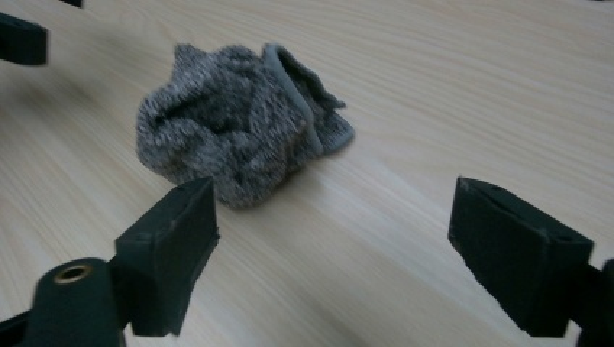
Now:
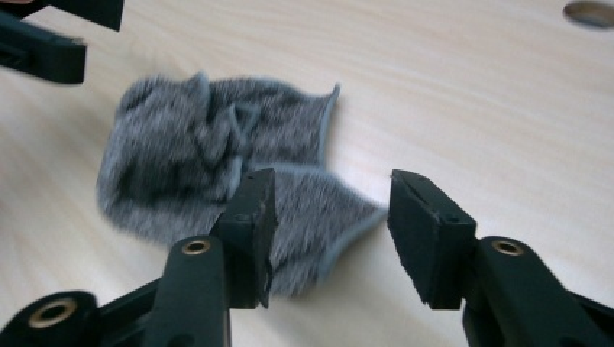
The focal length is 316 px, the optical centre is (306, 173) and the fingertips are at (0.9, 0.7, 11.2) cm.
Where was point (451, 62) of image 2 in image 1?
[446, 30]
